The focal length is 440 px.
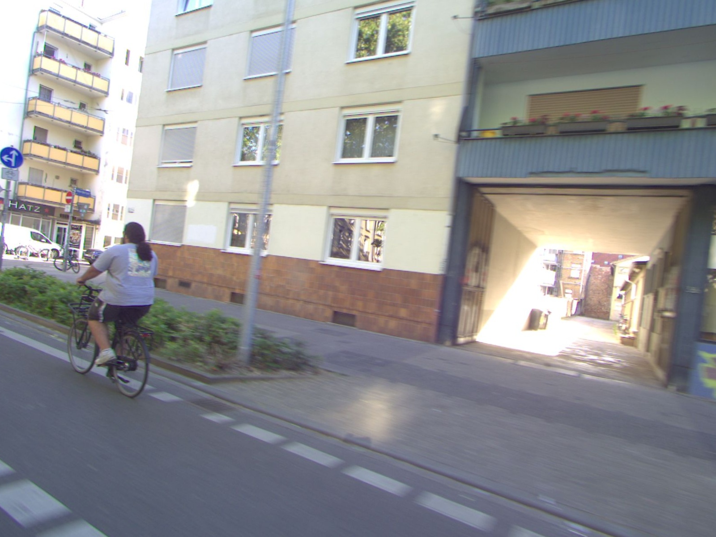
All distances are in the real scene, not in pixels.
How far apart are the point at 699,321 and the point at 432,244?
544 cm

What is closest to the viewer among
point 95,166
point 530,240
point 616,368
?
point 616,368

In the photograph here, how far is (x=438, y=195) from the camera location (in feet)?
36.2

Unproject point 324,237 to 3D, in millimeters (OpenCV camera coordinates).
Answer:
(-969, -848, 12620)

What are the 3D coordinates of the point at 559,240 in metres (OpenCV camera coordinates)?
(8.02, -1.04, 17.75)

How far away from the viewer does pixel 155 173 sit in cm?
1664

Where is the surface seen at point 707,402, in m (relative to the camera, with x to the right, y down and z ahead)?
(6.20, 2.29, 7.89)

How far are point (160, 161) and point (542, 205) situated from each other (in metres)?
13.5

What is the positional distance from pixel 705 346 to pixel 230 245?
497 inches

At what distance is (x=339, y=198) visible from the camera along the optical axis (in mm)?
12449

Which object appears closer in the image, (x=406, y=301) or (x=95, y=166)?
(x=406, y=301)

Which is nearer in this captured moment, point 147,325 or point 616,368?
point 147,325

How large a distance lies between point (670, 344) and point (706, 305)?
1018mm

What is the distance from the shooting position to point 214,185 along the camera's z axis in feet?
49.4

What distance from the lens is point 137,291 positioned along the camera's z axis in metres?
4.69

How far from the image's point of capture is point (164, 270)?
4965mm

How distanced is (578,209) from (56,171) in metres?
34.0

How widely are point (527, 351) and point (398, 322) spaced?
368 cm

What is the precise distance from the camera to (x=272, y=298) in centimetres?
1334

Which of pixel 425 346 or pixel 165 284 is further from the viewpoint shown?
pixel 425 346

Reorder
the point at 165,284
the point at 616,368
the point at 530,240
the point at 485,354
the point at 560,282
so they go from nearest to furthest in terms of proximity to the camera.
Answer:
the point at 165,284 → the point at 485,354 → the point at 616,368 → the point at 530,240 → the point at 560,282

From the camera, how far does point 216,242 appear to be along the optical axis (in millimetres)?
14766

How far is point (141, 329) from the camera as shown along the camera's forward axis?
5003mm
